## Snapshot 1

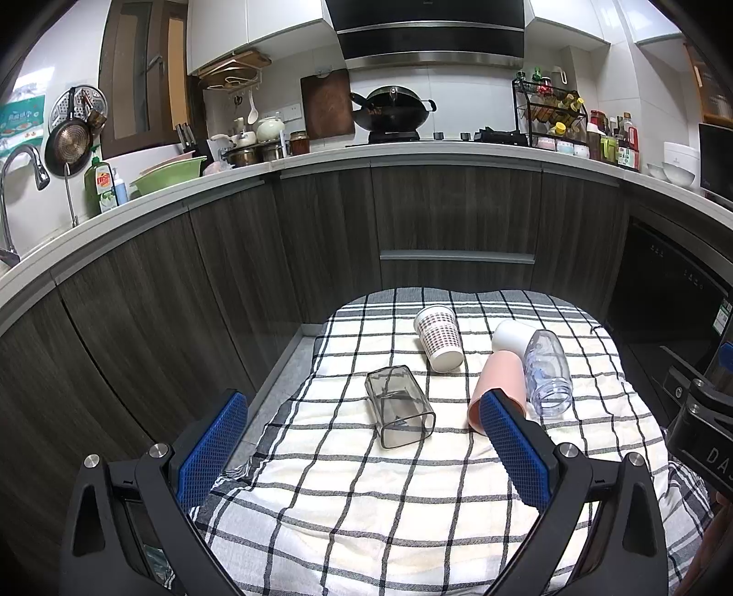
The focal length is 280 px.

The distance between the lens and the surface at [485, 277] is 995 mm.
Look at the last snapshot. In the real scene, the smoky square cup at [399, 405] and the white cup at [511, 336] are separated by 215 mm, point to point.
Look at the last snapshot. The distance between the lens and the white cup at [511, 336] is 392 mm.
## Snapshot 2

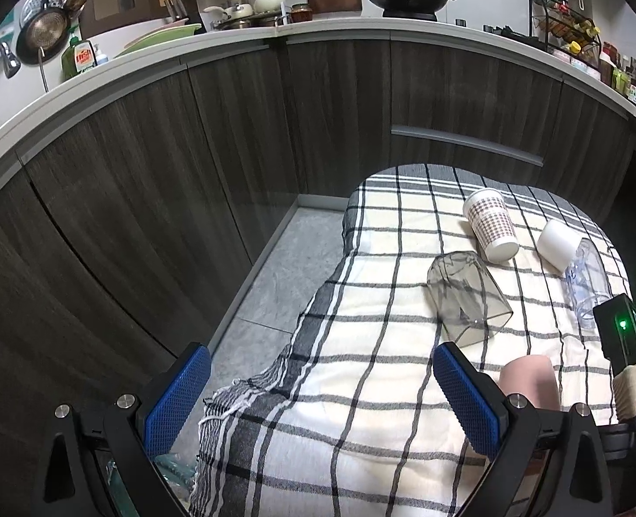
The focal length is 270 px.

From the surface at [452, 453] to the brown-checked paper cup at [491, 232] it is 276 mm.
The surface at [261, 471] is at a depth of 154 mm.
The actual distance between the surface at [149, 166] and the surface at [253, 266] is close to 562 mm.
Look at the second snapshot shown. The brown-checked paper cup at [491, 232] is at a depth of 308 mm.
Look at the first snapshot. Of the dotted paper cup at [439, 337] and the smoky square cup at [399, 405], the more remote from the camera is the dotted paper cup.
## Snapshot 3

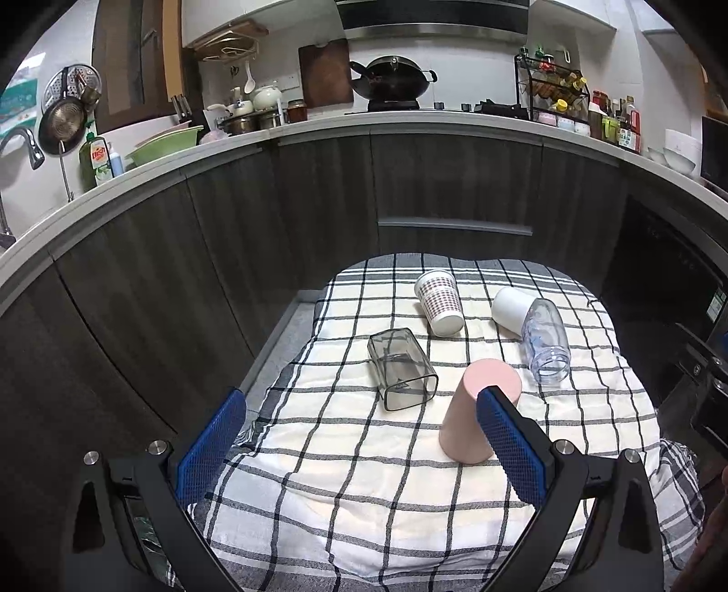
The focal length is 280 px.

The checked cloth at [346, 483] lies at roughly 260 mm from the camera.
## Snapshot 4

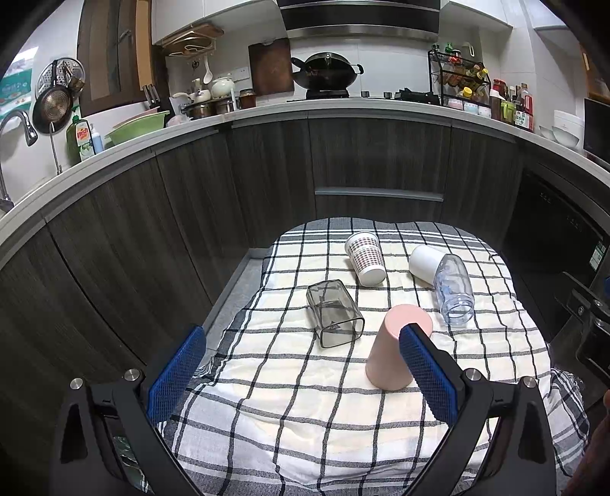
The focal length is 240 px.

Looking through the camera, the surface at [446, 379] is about 63 mm away.
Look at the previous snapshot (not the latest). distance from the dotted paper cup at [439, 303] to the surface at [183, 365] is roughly 638 mm
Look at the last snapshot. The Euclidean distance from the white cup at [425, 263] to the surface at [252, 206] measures 932 mm.
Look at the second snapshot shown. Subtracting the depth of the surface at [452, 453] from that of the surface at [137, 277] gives 275 mm.
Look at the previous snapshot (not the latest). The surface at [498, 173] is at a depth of 796 mm.
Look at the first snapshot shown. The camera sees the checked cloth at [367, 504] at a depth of 256 mm.
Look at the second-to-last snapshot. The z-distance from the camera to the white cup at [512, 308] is 390 mm.
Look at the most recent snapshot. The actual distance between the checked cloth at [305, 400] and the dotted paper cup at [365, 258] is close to 268 mm.
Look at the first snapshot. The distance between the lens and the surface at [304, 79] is 1138 mm.
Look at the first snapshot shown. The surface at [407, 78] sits 1076 mm from the camera.
